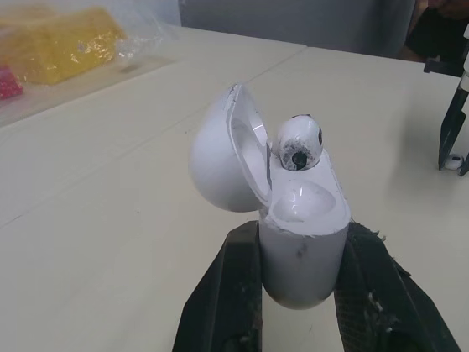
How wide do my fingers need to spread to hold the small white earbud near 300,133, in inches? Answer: 0.4 in
